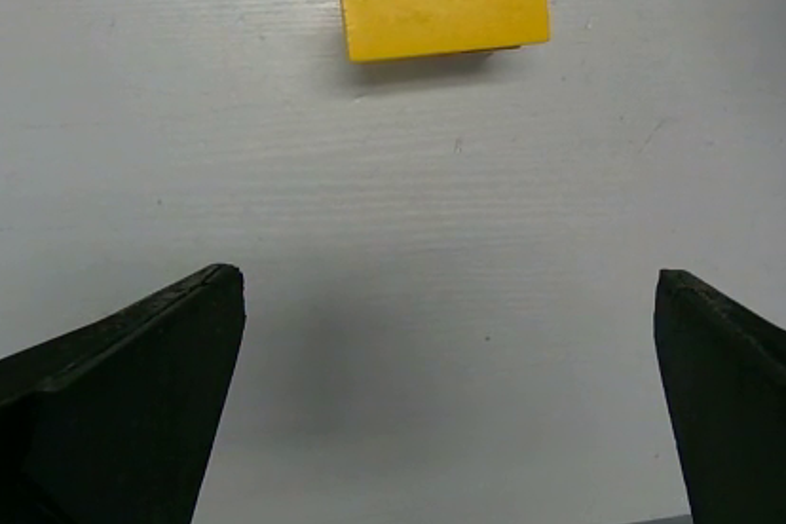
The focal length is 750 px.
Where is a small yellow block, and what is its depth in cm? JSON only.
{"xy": [395, 18], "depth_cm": 26.6}
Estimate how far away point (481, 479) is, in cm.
36.8
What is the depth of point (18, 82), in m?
0.30
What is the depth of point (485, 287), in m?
0.35
